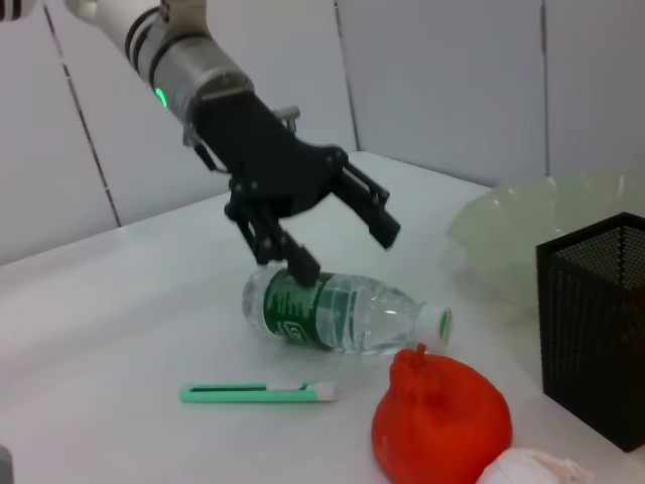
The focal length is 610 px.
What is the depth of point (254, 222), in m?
0.399
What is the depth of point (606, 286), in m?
0.328
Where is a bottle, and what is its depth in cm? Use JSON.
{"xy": [350, 313], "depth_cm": 47.0}
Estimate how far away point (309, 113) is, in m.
0.977
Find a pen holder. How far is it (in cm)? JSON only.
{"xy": [588, 358], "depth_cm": 36.1}
